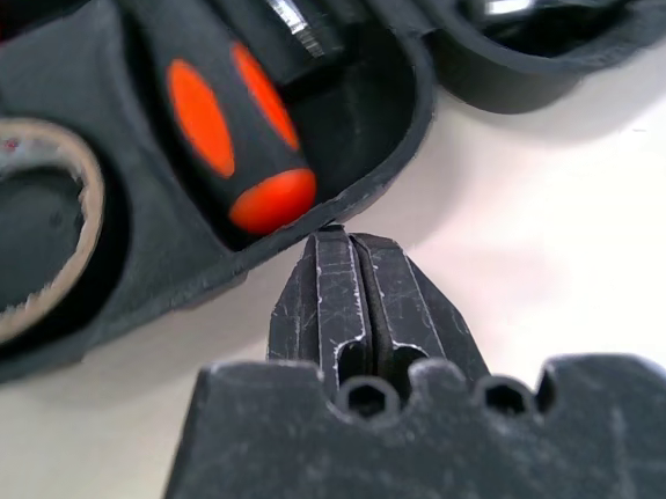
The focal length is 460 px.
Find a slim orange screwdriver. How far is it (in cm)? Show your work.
Location: (233, 122)
Opposite edges: (166, 103), (254, 59)
Size in the image = √((254 - 166)² + (103 - 59)²) = 98 px
Physical size ≈ 2.4 cm
Distance = focal length · physical size / size in the image = 460 · 2.4 / 98 = 11.3 cm
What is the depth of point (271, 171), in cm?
10.4
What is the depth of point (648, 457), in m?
0.043
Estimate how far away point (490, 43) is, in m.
0.114
